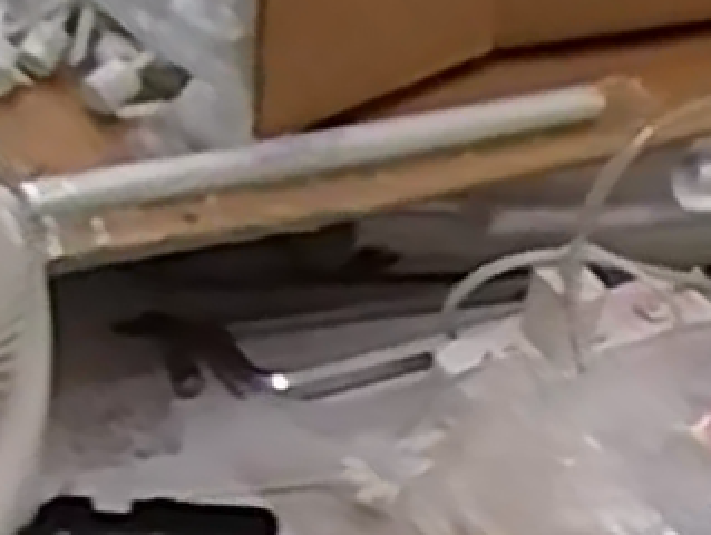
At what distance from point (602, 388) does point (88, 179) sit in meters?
0.251

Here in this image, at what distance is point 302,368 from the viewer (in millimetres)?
853

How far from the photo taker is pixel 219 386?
856 millimetres

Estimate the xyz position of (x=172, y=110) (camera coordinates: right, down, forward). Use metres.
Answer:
(-0.088, -0.076, 0.822)

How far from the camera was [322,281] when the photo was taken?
965mm

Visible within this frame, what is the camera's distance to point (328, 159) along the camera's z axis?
0.803m

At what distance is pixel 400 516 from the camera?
758 mm

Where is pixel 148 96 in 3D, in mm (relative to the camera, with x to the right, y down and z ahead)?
(-102, -83, 835)

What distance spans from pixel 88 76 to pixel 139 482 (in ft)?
0.671

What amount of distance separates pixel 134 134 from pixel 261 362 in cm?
13.3

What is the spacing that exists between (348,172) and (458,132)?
60mm

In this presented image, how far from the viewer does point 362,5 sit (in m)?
0.829

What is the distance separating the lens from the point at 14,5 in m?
0.872

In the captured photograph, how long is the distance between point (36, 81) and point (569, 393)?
31.6 centimetres

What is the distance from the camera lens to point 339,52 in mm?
833

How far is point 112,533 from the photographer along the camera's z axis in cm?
73.9

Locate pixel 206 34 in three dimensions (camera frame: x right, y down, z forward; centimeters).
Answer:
(-7.1, -11.0, 80.7)

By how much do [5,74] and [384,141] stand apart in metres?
0.194
